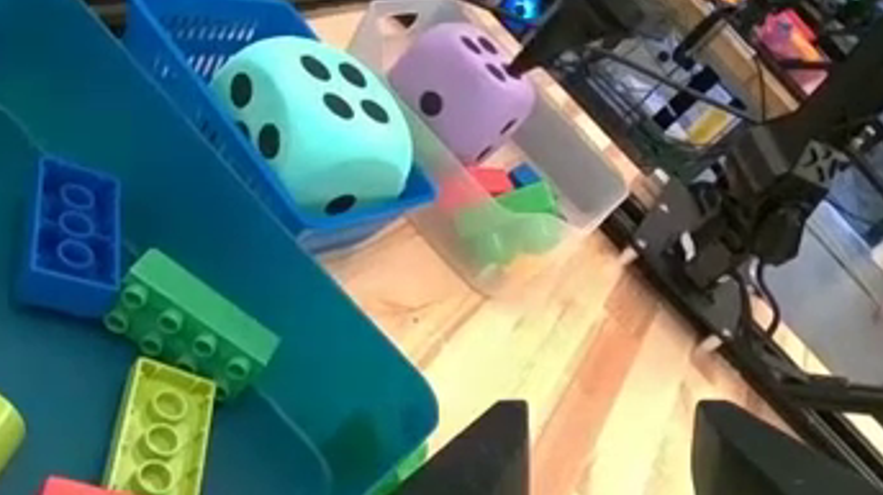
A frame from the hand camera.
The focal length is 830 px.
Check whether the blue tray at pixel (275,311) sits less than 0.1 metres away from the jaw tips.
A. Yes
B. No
B
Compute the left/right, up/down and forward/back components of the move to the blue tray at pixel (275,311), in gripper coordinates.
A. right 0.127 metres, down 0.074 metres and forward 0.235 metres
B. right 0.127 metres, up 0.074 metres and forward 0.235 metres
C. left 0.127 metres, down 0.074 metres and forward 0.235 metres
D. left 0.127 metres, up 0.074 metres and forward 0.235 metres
C
